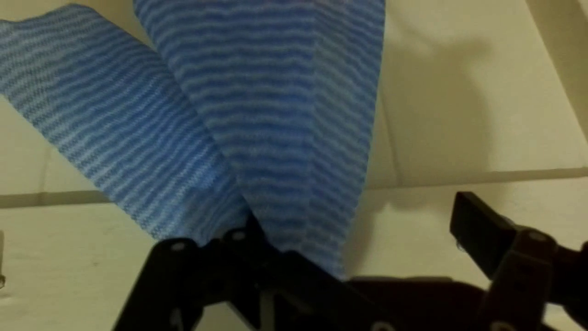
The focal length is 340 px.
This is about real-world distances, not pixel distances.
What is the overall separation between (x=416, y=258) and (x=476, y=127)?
13.4 cm

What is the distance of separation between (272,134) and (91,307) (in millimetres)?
144

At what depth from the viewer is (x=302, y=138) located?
0.494 feet

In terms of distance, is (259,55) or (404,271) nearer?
(259,55)

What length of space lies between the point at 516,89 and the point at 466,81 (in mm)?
46

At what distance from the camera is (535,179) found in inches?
10.61

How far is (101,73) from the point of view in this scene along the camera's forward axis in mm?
158

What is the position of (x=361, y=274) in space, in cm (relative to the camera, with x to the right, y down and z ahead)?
(4.2, 6.9, 21.5)

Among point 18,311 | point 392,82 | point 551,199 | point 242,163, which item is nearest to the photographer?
point 242,163

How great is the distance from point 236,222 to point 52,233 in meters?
0.128

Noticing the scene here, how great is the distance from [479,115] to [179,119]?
0.820 ft

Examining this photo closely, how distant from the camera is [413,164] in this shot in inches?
10.40

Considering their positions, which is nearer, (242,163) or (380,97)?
(242,163)

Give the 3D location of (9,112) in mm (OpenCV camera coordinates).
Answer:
(-206, -39, 243)

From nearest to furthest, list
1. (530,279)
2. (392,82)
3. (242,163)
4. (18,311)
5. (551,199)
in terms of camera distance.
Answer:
1. (530,279)
2. (242,163)
3. (18,311)
4. (551,199)
5. (392,82)

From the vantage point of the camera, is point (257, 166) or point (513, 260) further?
point (257, 166)

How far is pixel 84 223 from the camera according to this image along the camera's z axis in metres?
0.203

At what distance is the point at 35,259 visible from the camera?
0.629 ft

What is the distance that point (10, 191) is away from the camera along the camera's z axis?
223 mm

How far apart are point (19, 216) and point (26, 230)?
0.010 metres

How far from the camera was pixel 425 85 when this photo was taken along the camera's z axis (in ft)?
0.970

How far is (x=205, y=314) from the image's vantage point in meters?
0.195

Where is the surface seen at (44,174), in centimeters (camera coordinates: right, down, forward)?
(-17.1, 0.6, 23.1)
